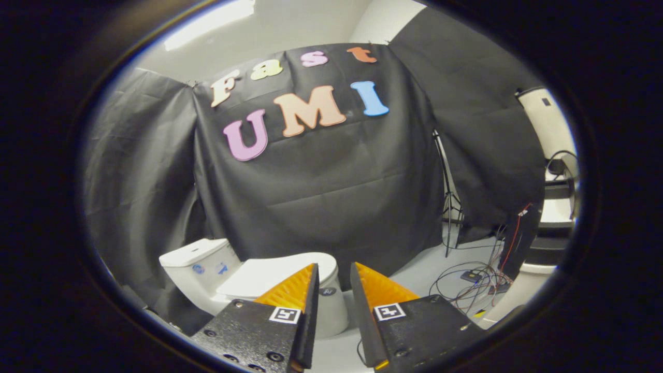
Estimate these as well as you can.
Q1. Is the floor at x=425, y=269 more in the foreground than the spot at x=443, y=241?
1) No 2) Yes
A1. 2)

Q2. Tell me the distance from the viewpoint to the spot at x=288, y=248.
1) 182 mm 2) 383 mm 3) 808 mm
A2. 3)

Q3. What distance is the spot at x=332, y=176 from the camera at?
1) 805 mm 2) 509 mm 3) 1275 mm
A3. 1)

Q4. Quick one: depth of the spot at x=214, y=187?
1) 819 mm 2) 1578 mm
A4. 1)

Q5. How far does the spot at x=318, y=131 lie from the point of view of this shot?
1) 439 mm 2) 2754 mm 3) 1493 mm 4) 809 mm
A5. 4)

Q6. Where along the depth axis is the spot at x=426, y=230, counting from the camera?
1) 456 mm 2) 1783 mm 3) 902 mm
A6. 3)

Q7. Tell me the distance between the camera and the spot at x=379, y=146.
1) 383 mm 2) 800 mm 3) 553 mm 4) 265 mm
A7. 2)

Q8. Estimate the distance that separates the floor at x=425, y=269 and the spot at x=318, y=131.
1) 1839 mm 2) 514 mm 3) 972 mm 4) 3480 mm
A8. 3)

